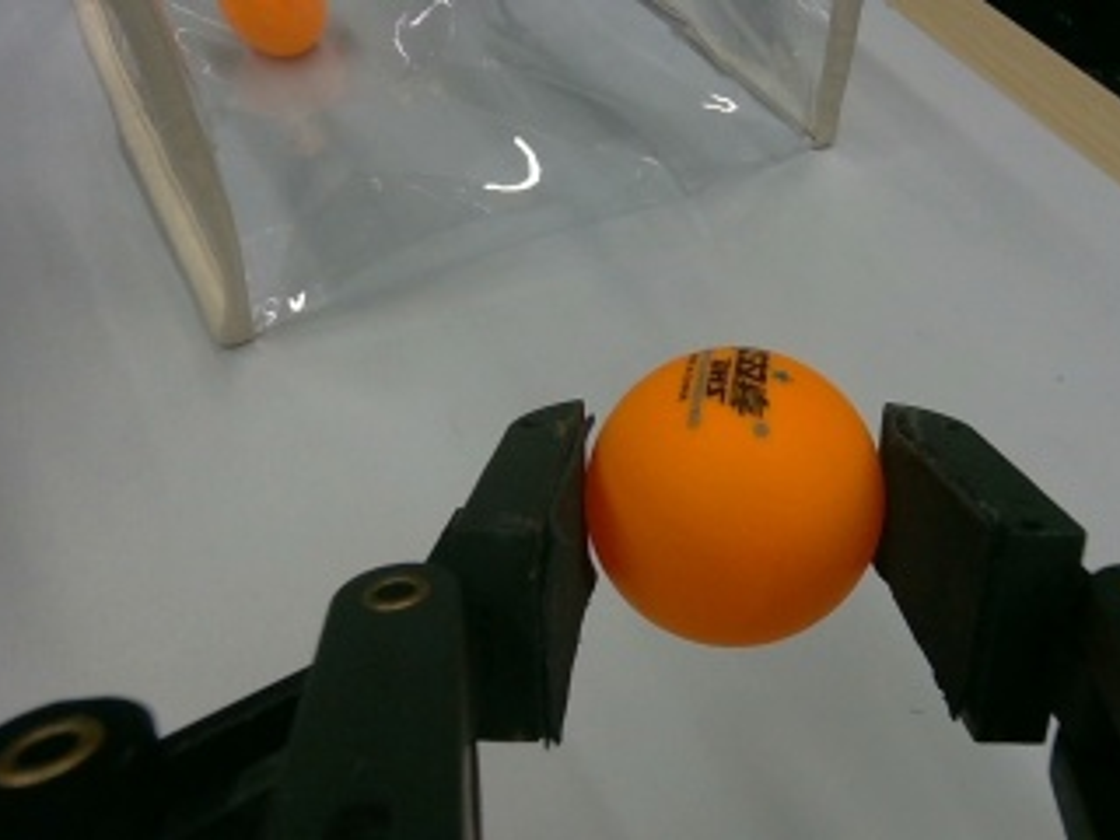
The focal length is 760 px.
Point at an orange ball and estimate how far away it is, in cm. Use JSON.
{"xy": [736, 474], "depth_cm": 7.7}
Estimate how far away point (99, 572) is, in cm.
18.8
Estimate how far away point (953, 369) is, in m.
0.258
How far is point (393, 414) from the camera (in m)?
0.223
